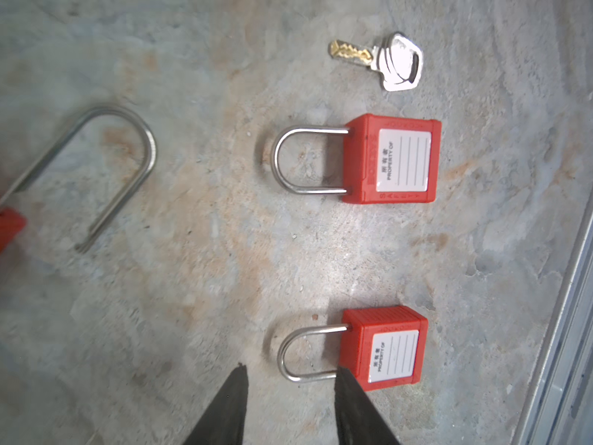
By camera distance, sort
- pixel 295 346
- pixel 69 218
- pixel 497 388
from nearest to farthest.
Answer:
1. pixel 69 218
2. pixel 295 346
3. pixel 497 388

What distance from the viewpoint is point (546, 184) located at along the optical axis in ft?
0.617

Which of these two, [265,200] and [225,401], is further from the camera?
[265,200]

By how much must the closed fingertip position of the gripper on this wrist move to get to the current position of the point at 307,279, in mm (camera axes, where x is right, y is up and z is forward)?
(9, 25, 48)

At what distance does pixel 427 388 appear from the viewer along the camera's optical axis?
0.580ft

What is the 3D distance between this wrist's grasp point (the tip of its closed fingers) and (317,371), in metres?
0.066

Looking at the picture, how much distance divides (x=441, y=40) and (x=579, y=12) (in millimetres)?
113

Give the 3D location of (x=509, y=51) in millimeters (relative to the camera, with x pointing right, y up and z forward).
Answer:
(132, 98, 163)

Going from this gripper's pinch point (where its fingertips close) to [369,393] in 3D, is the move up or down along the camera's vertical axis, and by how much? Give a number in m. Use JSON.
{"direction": "down", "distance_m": 0.051}

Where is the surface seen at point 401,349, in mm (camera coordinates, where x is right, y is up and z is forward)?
(60, -68, 139)

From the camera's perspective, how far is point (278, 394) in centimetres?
14.2

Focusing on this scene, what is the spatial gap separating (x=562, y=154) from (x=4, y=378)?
350 millimetres

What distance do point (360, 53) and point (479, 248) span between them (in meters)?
0.143

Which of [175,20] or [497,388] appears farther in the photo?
[497,388]

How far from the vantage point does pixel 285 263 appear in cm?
13.4

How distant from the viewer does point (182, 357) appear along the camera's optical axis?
0.404 feet

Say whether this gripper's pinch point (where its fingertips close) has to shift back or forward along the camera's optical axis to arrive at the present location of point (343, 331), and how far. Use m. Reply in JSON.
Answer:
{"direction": "forward", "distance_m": 0.048}

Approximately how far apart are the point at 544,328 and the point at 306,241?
0.228 meters

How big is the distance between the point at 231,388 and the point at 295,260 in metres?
0.070

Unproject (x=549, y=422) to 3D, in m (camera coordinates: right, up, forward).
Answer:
(0.234, -0.172, 0.224)

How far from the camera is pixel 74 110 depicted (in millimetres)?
101

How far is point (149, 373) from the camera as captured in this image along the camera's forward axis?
11.9 centimetres

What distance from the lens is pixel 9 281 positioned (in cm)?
9.9

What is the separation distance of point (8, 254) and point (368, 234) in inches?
6.63

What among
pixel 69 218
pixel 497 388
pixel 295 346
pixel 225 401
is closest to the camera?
pixel 225 401

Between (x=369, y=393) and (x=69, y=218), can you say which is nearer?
(x=69, y=218)

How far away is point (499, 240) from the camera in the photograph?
7.10 inches
